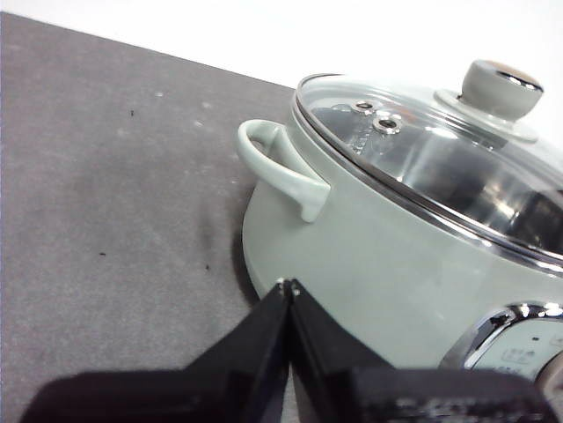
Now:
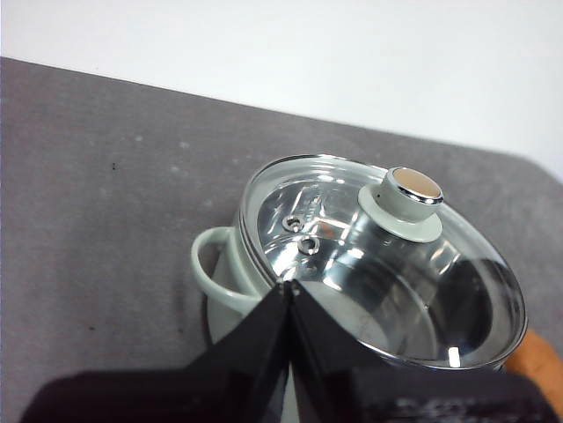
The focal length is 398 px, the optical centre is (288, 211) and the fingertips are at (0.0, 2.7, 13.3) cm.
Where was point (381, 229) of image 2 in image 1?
[469, 125]
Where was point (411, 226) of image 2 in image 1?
[504, 123]
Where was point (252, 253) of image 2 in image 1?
[314, 133]
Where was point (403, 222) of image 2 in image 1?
[495, 118]
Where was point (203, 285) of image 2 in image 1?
[255, 163]
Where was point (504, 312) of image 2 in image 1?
out of view
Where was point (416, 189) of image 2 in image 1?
[516, 74]
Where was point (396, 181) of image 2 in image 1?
[489, 66]
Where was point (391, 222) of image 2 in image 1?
[482, 116]
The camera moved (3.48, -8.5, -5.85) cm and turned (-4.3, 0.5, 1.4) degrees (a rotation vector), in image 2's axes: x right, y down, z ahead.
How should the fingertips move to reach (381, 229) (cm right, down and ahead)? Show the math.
In image 1: (469, 125)
Lens distortion: small
Without the rotation = (469, 125) rotated by (4.3, -0.5, -1.4) degrees = (466, 89)
Disparity in y = 89 - 229 = -140 px
Pixels from centre = 89 - 211 = -122 px
Depth = (focal length * move down - pixels from centre * move ahead) / disparity = (398 * (-8.5) - (-122) * (-5.85)) / (-140) = (-3383 - 713.7) / (-140) = -4096.7 / (-140) = 29.3 cm
Right of the camera = (x - centre x) * depth / focal length = (381 - 288) * 29.3 / 398 = 6.8 cm
Down from the camera = (y - centre y) * depth / focal length = (229 - 211) * 29.3 / 398 = 1.3 cm
Offset = (right, down, depth) - fingertips = (6.8, 1.3, 29.3) - (0.0, 2.7, 13.3) = (6.8, -1.4, 16.0) cm
Between the fingers? no
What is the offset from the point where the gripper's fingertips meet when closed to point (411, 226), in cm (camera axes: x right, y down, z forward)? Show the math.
In image 1: (504, 123)
Lens distortion: small
Without the rotation = (504, 123) rotated by (4.3, -0.5, -1.4) degrees = (501, 86)
Disparity in y = 86 - 226 = -140 px
Pixels from centre = 86 - 211 = -125 px
Depth = (focal length * move down - pixels from centre * move ahead) / disparity = (398 * (-8.5) - (-125) * (-5.85)) / (-140) = (-3383 - 731.25) / (-140) = -4114.25 / (-140) = 29.4 cm
Right of the camera = (x - centre x) * depth / focal length = (411 - 288) * 29.4 / 398 = 9.1 cm
Down from the camera = (y - centre y) * depth / focal length = (226 - 211) * 29.4 / 398 = 1.1 cm
Offset = (right, down, depth) - fingertips = (9.1, 1.1, 29.4) - (0.0, 2.7, 13.3) = (9.1, -1.6, 16.1) cm
Between the fingers? no
